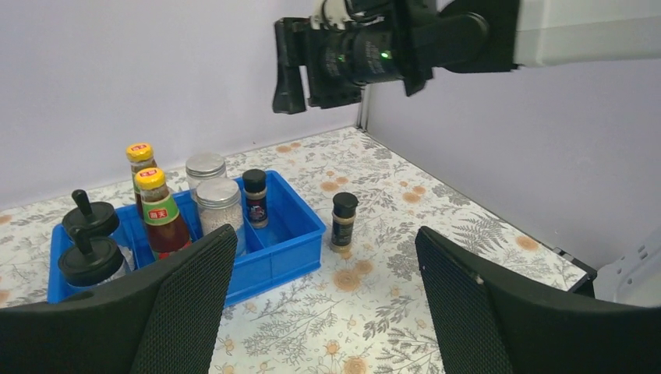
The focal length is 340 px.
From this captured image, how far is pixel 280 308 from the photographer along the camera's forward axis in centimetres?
48.6

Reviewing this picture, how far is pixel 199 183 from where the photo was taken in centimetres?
46.4

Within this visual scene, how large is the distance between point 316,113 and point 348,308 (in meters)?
0.629

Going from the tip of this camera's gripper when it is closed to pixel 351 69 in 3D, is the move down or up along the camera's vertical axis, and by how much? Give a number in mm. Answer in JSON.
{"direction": "up", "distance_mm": 140}

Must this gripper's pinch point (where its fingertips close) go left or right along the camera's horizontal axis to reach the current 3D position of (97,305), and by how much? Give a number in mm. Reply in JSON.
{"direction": "left", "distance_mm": 43}

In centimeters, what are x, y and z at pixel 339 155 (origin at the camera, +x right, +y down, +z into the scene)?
(1.9, -9.2, 87.9)

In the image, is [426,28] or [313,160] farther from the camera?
[313,160]

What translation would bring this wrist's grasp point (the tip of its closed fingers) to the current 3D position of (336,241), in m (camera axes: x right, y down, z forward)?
(0.009, 0.070, 0.431)

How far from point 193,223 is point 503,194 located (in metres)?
0.659

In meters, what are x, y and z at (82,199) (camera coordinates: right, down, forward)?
(-0.327, 0.011, 0.434)

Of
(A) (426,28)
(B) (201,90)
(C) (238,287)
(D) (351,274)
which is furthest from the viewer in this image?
(B) (201,90)

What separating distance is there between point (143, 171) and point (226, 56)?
0.438 meters

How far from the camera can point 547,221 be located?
2.290ft

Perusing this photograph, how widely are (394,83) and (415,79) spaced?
66.1cm

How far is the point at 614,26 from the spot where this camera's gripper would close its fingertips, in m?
0.246

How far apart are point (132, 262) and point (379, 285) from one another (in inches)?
15.19

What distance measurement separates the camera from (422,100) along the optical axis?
873 mm

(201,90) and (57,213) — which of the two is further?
(201,90)

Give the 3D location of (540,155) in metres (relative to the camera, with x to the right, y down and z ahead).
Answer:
(0.422, -0.071, 0.673)

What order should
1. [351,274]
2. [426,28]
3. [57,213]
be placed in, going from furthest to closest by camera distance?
[57,213] > [351,274] > [426,28]

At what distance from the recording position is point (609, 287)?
33.2 cm

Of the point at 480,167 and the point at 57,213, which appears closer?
the point at 57,213

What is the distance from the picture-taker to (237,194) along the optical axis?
45.4 cm

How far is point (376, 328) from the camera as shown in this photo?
47.1 centimetres

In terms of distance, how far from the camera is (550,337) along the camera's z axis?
0.061 m

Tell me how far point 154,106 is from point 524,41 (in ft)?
2.296

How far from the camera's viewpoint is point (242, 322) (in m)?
0.463
